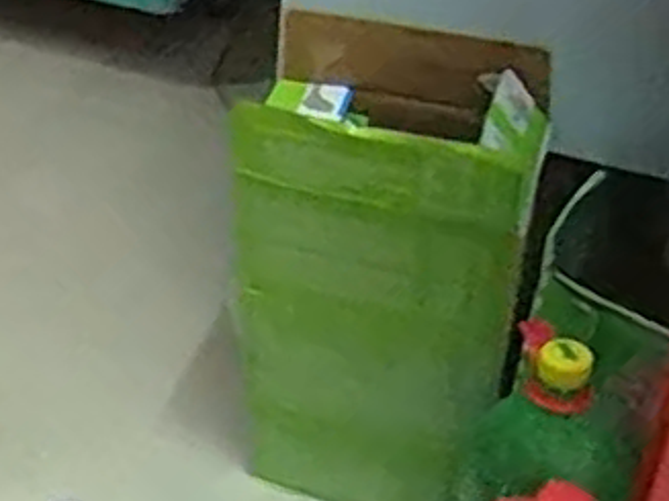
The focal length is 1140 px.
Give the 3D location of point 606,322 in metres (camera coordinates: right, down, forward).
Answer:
(0.166, 0.044, 0.717)

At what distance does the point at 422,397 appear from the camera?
82.7 cm

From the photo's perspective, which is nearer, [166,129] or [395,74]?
[395,74]

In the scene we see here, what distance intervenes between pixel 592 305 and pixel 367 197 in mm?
153

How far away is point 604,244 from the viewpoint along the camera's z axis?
844mm

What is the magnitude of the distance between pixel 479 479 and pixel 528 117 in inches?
10.63

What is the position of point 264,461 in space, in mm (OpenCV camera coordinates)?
(-58, 176, 954)

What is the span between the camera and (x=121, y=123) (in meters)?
1.355

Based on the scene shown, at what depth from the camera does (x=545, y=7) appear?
2.386ft

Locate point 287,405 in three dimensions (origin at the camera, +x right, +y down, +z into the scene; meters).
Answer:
(-0.037, 0.121, 0.889)

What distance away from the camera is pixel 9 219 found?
54.96 inches

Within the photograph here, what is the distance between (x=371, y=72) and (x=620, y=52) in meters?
0.173

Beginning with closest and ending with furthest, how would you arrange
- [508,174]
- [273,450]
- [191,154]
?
[508,174] → [273,450] → [191,154]

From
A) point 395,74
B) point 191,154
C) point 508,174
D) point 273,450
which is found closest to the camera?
point 508,174

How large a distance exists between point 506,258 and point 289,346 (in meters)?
0.188

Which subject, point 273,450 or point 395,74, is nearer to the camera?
point 395,74

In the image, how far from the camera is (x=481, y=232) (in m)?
0.712

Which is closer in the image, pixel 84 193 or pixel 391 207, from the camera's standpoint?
pixel 391 207

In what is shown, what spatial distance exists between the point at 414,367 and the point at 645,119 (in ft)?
0.744

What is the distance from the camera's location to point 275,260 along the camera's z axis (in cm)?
79.0

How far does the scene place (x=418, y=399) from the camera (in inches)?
32.75

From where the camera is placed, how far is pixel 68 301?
1320 mm

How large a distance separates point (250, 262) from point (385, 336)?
108 mm
